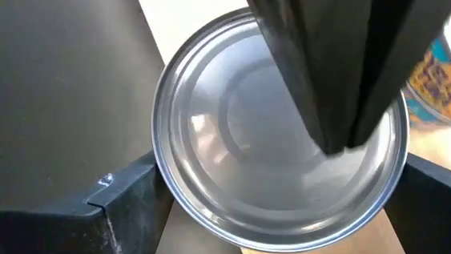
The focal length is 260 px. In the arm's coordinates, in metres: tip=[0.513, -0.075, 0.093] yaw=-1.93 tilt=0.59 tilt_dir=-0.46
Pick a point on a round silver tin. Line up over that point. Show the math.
Round silver tin: at (282, 199)
Going straight down, the gripper lands at: (280, 156)
Error right in the picture ~ -0.002 m
Error up in the picture ~ -0.016 m
Picture right, in the arm's axes = (cos(yaw), sin(yaw)) = (cos(-1.93), sin(-1.93)) = (-0.352, -0.936)
Picture up, in the arm's axes = (-sin(yaw), cos(yaw)) = (0.936, -0.352)
Move = error right * picture right + error up * picture up = -0.002 * (-0.352, -0.936) + (-0.016) * (0.936, -0.352) = (-0.014, 0.008) m
Goal = tip + move = (0.513, -0.075) + (-0.014, 0.008) = (0.499, -0.067) m
Distance to move = sqrt((-0.014)**2 + 0.008**2) = 0.016 m
Lined up to begin with (within 0.02 m)? 0.016 < 0.02, so yes
